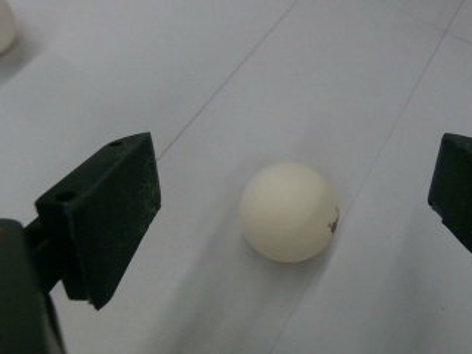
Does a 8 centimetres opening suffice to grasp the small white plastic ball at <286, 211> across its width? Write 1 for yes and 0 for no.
1
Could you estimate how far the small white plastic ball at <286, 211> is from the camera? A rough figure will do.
12 centimetres.
